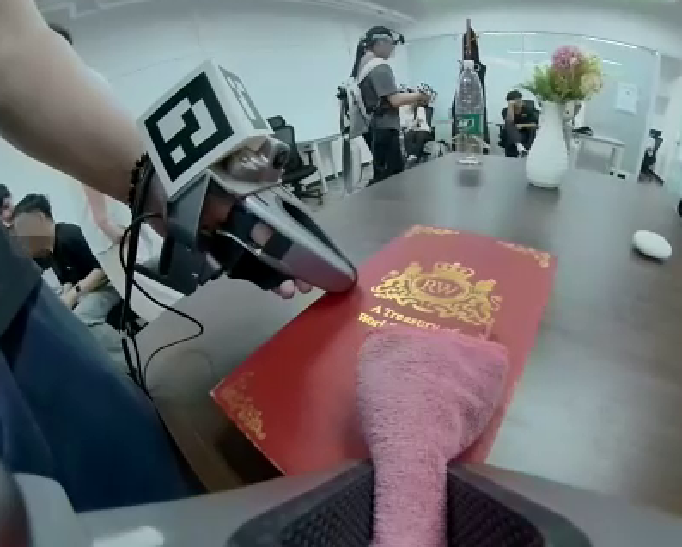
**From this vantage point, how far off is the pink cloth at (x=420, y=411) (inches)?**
3.5 in

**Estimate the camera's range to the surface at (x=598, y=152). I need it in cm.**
240.5 cm

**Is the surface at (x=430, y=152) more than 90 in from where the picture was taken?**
Yes

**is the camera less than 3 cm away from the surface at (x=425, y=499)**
No

